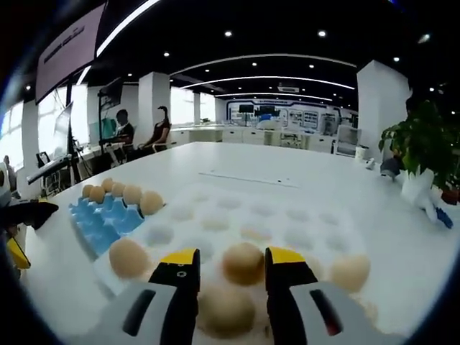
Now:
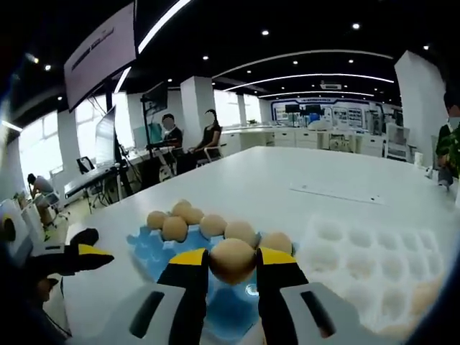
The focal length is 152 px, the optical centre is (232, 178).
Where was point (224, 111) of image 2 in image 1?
[179, 109]
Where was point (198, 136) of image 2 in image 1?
[149, 132]
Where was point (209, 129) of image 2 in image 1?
[159, 126]
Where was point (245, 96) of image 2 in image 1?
[202, 95]
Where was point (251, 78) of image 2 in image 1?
[208, 77]
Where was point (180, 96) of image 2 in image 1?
[137, 92]
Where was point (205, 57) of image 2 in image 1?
[166, 54]
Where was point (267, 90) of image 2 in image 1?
[224, 89]
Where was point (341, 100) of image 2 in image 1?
[298, 103]
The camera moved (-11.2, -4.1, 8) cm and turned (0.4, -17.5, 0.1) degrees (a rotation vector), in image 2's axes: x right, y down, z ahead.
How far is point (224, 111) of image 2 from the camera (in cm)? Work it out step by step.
Same point in image 1: (179, 109)
Lens distortion: too large to triangulate
Depth: about 564.1 cm
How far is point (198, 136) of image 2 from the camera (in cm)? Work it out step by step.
Same point in image 1: (149, 132)
Lens distortion: too large to triangulate
Depth: about 418.6 cm
